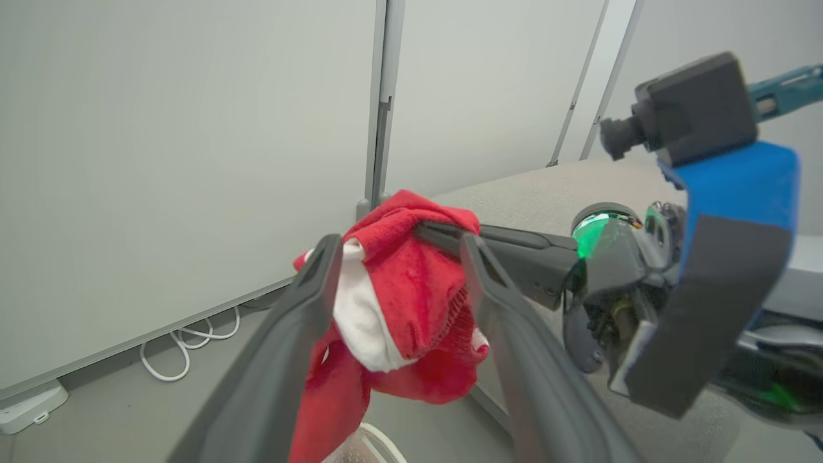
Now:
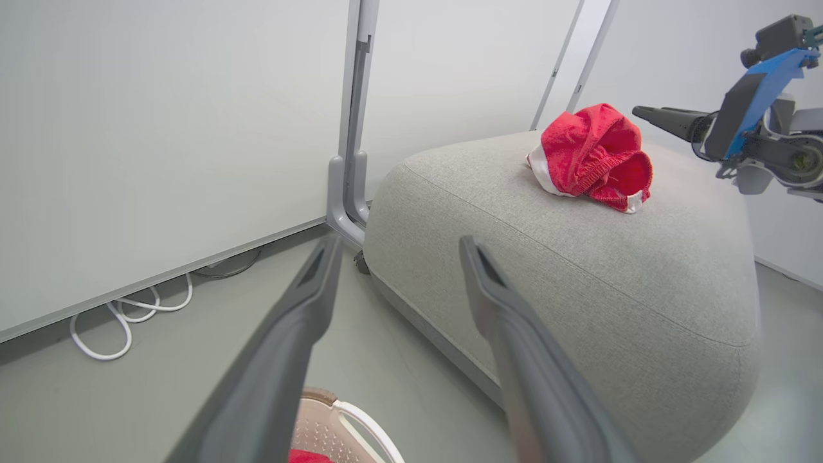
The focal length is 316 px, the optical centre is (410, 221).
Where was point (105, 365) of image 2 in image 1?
[167, 386]
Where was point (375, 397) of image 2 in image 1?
[396, 422]
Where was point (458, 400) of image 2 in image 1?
[474, 428]
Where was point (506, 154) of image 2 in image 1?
[513, 197]
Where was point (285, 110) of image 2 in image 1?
[319, 165]
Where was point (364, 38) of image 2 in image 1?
[385, 99]
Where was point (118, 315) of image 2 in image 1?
[179, 342]
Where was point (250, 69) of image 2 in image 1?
[290, 135]
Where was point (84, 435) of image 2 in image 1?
[150, 446]
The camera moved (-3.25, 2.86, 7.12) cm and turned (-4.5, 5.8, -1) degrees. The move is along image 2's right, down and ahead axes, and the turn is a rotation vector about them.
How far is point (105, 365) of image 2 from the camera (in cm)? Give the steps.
Same point in image 1: (167, 386)
Lens distortion: too large to triangulate
Depth by eye ~ 48.5 cm
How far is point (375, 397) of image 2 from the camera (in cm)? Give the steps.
Same point in image 1: (396, 422)
Lens distortion: small
Corrected for the turn = (396, 422) rotated by (4.5, -5.8, 1) degrees = (362, 390)
Parallax in x = 362 - 375 = -13 px
Pixels from centre = 362 - 410 = -48 px
Depth = (focal length * move right - pixels from centre * move ahead) / parallax = (316 * (-3.25) - (-48) * 7.12) / (-13) = (-1027 - (-341.76)) / (-13) = -685.24 / (-13) = 52.7 cm
